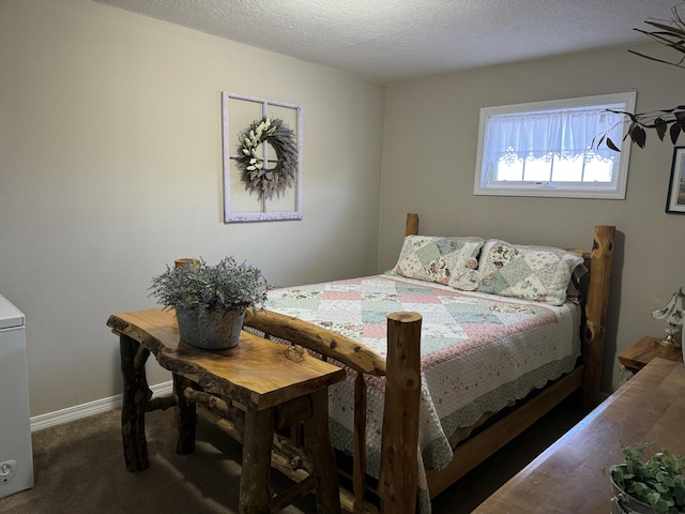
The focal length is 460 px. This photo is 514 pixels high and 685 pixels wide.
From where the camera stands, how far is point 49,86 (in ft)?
7.98

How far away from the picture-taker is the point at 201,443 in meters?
2.50

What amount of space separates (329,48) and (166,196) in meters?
1.49

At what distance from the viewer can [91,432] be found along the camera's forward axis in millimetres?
2572

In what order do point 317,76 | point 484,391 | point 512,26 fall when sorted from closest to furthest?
point 484,391, point 512,26, point 317,76

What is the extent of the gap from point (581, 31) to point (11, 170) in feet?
10.5

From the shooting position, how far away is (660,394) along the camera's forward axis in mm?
1382

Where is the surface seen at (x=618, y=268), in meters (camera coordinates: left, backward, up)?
(-1.81, -3.04, -0.07)

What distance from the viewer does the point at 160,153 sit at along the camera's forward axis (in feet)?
9.41

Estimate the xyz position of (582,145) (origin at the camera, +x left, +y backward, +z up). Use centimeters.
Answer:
(-165, -318, 77)

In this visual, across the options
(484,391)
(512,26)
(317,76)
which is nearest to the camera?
(484,391)

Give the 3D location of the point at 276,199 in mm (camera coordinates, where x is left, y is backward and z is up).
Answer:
(499, -3516, 434)

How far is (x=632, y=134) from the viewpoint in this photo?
2.97ft

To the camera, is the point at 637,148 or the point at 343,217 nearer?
the point at 637,148

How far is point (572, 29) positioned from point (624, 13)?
31 cm

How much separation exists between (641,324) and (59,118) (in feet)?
12.0

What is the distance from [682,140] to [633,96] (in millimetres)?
401

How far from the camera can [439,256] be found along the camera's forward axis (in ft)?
11.4

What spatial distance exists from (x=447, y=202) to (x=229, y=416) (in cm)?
271

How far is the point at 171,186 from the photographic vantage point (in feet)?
9.66

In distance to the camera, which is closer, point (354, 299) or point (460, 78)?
point (354, 299)

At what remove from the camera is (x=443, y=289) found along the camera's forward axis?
3.26 metres

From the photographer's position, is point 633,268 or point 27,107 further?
point 633,268
